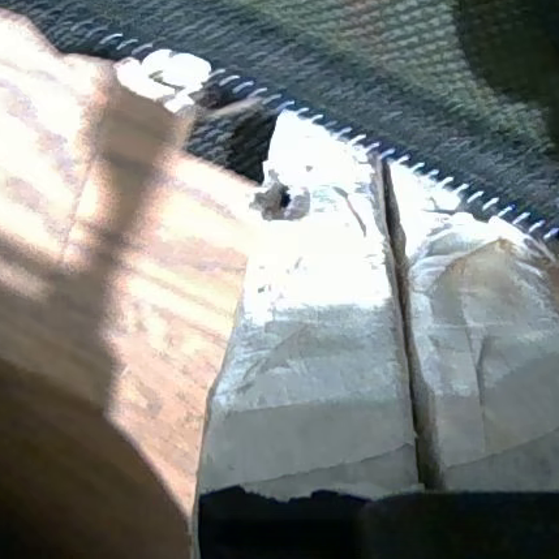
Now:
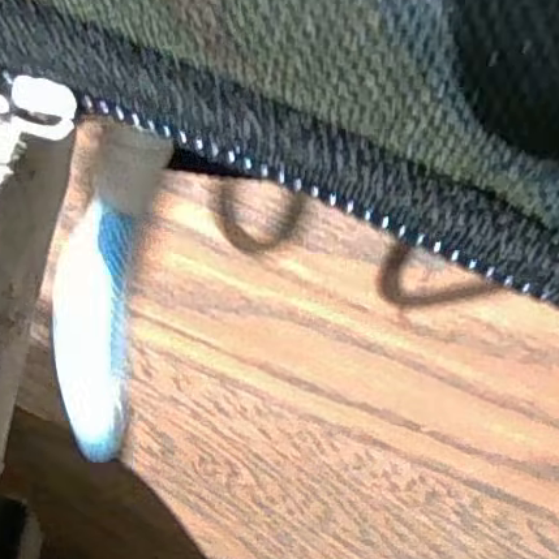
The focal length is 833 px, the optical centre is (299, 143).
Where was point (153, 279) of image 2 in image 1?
[156, 237]
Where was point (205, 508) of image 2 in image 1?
[184, 460]
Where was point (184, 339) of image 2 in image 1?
[179, 296]
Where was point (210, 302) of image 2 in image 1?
[208, 261]
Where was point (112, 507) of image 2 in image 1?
[93, 460]
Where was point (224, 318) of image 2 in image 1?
[221, 277]
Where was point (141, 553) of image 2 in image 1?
[119, 506]
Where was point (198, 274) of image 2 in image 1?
[199, 232]
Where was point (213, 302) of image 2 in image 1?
[211, 261]
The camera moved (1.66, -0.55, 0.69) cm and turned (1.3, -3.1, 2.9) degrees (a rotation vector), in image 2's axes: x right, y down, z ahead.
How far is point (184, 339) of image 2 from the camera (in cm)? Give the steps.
Match in image 1: (179, 296)
Lens distortion: small
Without the rotation = (179, 296) rotated by (-1.3, 3.1, -2.9) degrees = (233, 319)
Parallax in x = 233 - 184 = 49 px
Pixels from centre = 233 - 299 = -66 px
Depth = (focal length · move right - pixels from centre · move ahead) / parallax = (833 · 1.66 - (-66) · 0.69) / 49 = (1382.78 - (-45.54)) / 49 = 1428.32 / 49 = 29.1 cm
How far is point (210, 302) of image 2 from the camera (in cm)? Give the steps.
Match in image 1: (208, 261)
Lens distortion: small
Without the rotation = (208, 261) rotated by (-1.3, 3.1, -2.9) degrees = (260, 283)
Parallax in x = 260 - 210 = 50 px
Pixels from centre = 260 - 299 = -39 px
Depth = (focal length · move right - pixels from centre · move ahead) / parallax = (833 · 1.66 - (-39) · 0.69) / 50 = (1382.78 - (-26.91)) / 50 = 1409.69 / 50 = 28.2 cm
